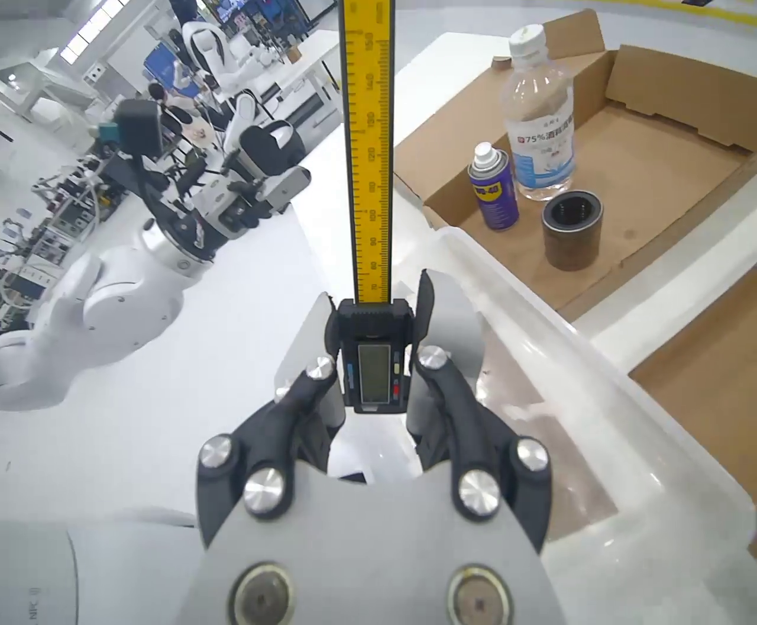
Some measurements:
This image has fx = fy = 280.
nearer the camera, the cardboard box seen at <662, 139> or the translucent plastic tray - The translucent plastic tray
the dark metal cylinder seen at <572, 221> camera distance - 28.0 centimeters
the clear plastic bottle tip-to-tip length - 18.0 centimeters
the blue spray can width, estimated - 4.3 centimeters
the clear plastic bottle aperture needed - 6.4 centimeters
